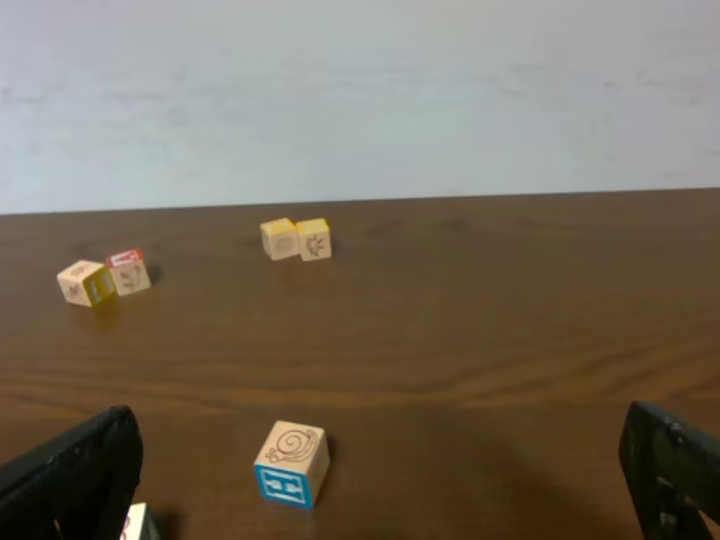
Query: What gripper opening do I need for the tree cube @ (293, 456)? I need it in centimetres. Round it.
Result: 4 centimetres
